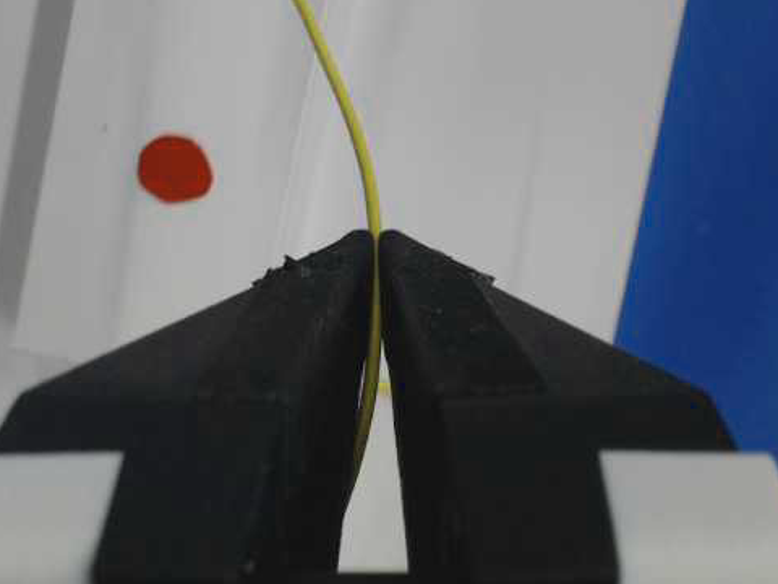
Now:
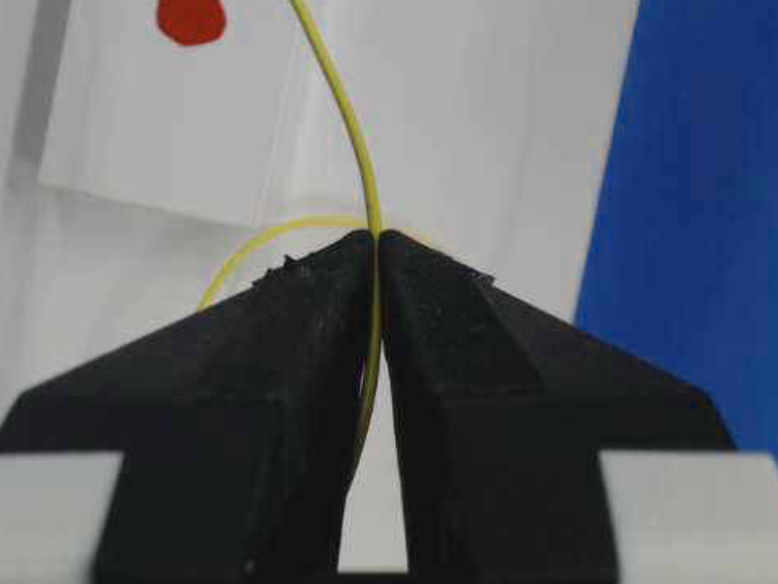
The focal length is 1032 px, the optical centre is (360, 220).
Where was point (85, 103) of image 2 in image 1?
[61, 266]
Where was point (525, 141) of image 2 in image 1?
[535, 287]
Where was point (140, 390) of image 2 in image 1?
on the gripper
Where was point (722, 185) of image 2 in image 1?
[743, 326]
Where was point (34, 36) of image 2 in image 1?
[8, 185]
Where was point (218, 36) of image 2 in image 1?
[205, 191]
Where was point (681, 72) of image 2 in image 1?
[702, 207]
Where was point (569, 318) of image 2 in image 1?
hidden
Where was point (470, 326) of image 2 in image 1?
on the gripper
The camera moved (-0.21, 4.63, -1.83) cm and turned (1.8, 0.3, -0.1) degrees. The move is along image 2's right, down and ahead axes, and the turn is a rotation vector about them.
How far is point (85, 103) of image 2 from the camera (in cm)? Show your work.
In image 1: (61, 266)
Lens distortion: small
With the camera's turn undone = (61, 266) rotated by (-1.8, -0.3, 0.1) degrees = (54, 298)
Parallax in y = 298 - 103 = 195 px
Pixels from centre = 298 - 220 = 78 px
Depth = (focal length × move down - pixels from centre × move ahead) / parallax = (1032 × 4.63 - 78 × (-1.83)) / 195 = (4778.16 - (-142.74)) / 195 = 4920.9 / 195 = 25.2 cm
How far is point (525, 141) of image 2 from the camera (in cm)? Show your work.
In image 1: (535, 287)
Lens distortion: small
With the camera's turn undone = (535, 287) rotated by (-1.8, -0.3, 0.1) degrees = (530, 320)
Parallax in y = 320 - 141 = 179 px
Pixels from centre = 320 - 220 = 100 px
Depth = (focal length × move down - pixels from centre × move ahead) / parallax = (1032 × 4.63 - 100 × (-1.83)) / 179 = (4778.16 - (-183)) / 179 = 4961.16 / 179 = 27.7 cm
